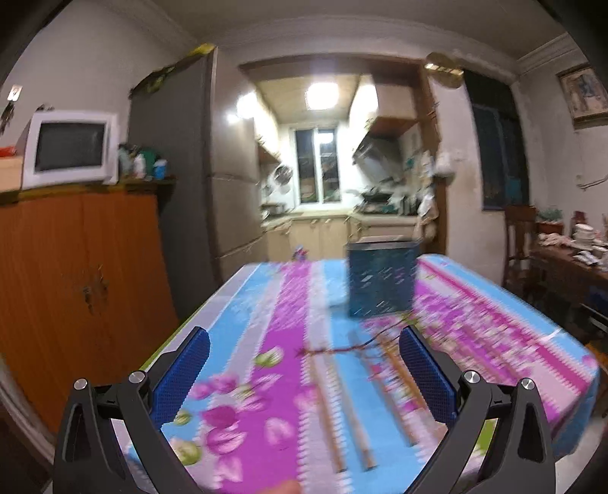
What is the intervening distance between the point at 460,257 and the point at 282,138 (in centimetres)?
316.8

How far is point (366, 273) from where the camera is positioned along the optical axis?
40.6 centimetres

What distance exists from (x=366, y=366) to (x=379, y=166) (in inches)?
103.55

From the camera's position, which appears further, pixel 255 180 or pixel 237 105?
pixel 255 180

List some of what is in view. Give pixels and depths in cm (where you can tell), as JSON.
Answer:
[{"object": "bright kitchen", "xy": [327, 190], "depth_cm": 375.1}, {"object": "white microwave", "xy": [70, 148]}, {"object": "blue holder", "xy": [382, 279], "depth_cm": 40.9}, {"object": "tall grey fridge", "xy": [186, 182], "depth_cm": 91.2}, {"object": "orange cabinet", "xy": [82, 277]}]

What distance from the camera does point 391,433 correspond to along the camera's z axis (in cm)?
18.0

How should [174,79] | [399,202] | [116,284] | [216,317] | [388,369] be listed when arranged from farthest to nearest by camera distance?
[399,202] > [174,79] > [116,284] > [216,317] > [388,369]

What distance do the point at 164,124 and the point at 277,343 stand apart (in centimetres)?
114.7

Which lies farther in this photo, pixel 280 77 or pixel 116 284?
pixel 280 77

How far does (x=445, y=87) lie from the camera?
47.25 inches

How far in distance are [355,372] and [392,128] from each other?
2251 mm

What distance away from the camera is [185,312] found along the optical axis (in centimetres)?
104.7

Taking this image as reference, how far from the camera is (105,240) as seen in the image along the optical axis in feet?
1.893

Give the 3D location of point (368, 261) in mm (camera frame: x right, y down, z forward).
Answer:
(115, 4, 400)

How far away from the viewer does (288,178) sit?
3.570 m

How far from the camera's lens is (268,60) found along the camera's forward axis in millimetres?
1293

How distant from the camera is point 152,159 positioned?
0.782m

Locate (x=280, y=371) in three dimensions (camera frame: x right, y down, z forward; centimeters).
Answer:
(-3.2, 15.9, 30.2)
